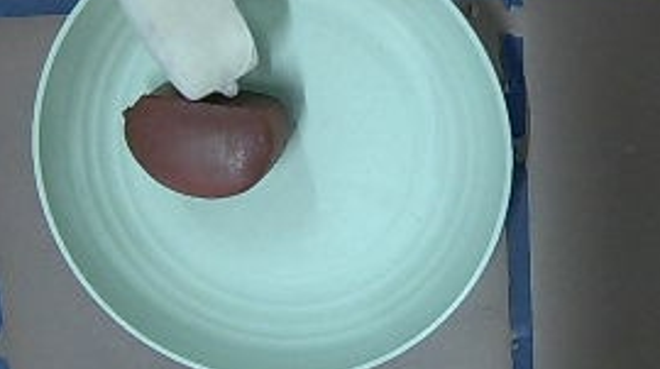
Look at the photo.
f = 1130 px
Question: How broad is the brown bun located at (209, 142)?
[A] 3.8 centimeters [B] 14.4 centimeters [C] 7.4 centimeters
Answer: [A] 3.8 centimeters

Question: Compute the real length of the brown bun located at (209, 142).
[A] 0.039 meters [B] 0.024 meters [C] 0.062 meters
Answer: [C] 0.062 meters

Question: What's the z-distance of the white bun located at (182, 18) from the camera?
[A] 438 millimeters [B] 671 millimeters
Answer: [A] 438 millimeters

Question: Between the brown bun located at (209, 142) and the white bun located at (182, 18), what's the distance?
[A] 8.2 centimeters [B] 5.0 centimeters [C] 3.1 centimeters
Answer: [B] 5.0 centimeters

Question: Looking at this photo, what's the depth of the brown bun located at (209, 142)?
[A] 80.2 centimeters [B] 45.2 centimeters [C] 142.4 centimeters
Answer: [B] 45.2 centimeters

